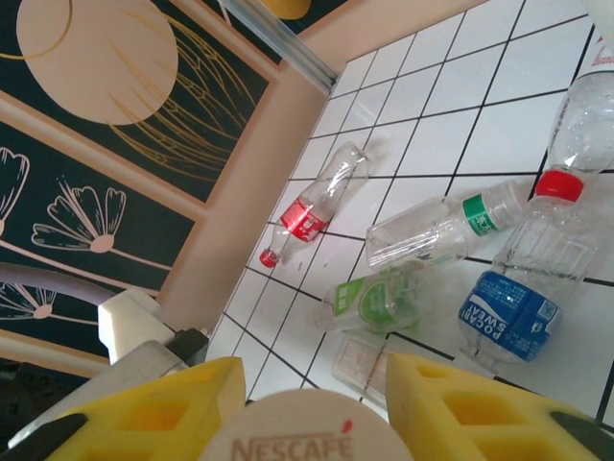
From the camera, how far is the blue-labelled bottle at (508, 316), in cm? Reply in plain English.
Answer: The camera is separated from the blue-labelled bottle at (508, 316) by 27.5 centimetres.
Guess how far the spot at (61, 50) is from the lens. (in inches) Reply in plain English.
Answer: Relative to the camera, the spot at (61, 50) sits at a depth of 24.9 inches.
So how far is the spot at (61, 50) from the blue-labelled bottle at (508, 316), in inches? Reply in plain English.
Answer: The 3D distance between the spot at (61, 50) and the blue-labelled bottle at (508, 316) comes to 30.0 inches.
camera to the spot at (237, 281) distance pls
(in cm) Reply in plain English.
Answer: In camera coordinates, the spot at (237, 281) has a depth of 83.3 centimetres.
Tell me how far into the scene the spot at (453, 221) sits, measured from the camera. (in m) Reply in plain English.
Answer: Along the camera's viewing axis, the spot at (453, 221) is 0.367 metres out.
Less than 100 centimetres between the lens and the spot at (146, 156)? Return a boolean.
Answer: True
